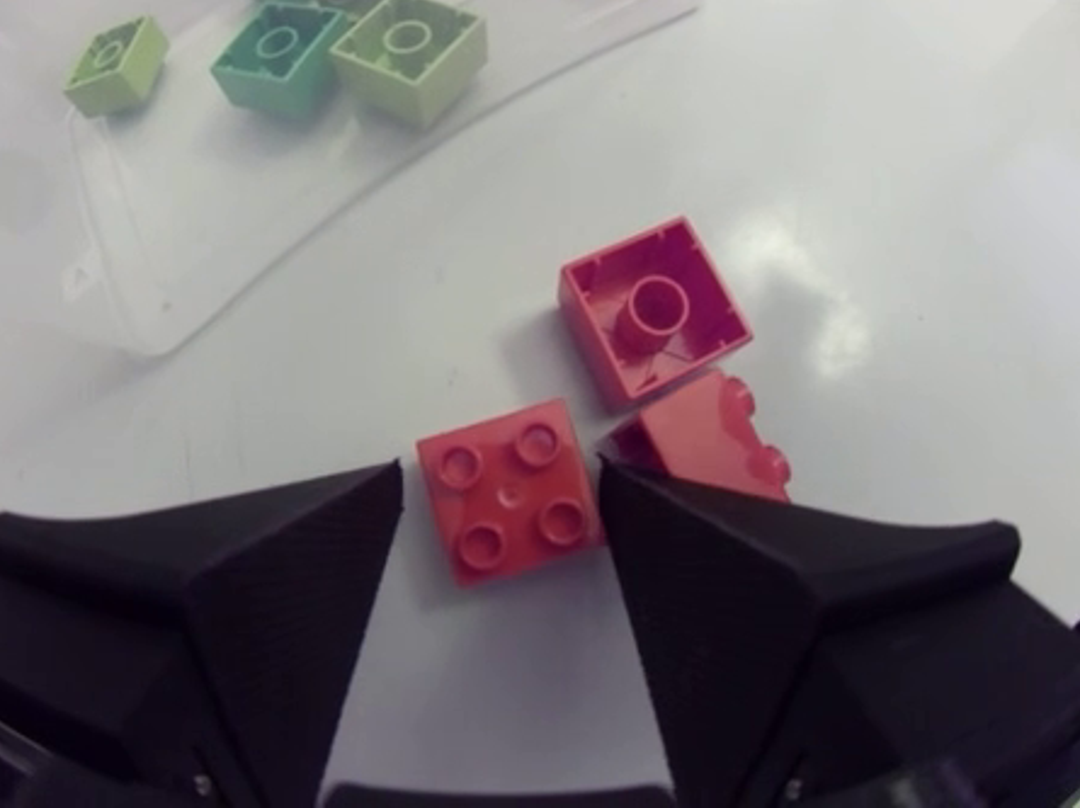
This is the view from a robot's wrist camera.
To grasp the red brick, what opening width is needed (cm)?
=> Approx. 3.1 cm.
